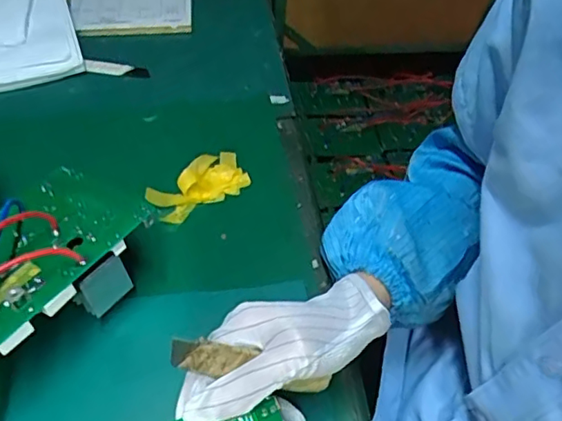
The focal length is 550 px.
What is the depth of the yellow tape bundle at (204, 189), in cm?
50.2
